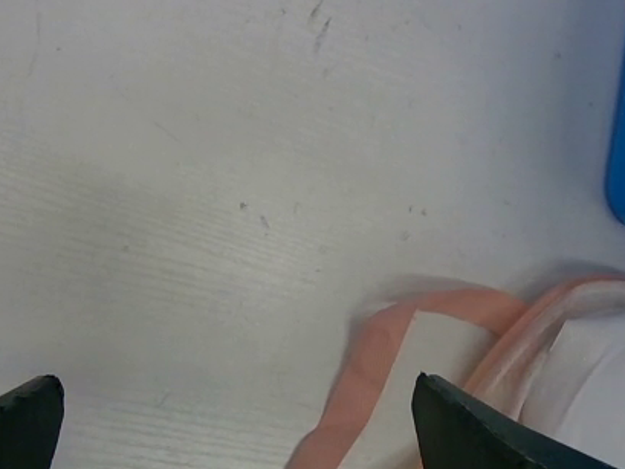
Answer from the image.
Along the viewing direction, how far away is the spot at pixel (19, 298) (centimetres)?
About 23.0cm.
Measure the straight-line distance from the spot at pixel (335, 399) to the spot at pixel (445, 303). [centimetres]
About 7.6cm.
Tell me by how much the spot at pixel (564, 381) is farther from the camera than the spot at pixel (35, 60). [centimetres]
About 4.2cm.
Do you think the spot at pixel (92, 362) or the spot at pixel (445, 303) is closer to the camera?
The spot at pixel (92, 362).
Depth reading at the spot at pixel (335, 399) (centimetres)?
About 27.9cm.
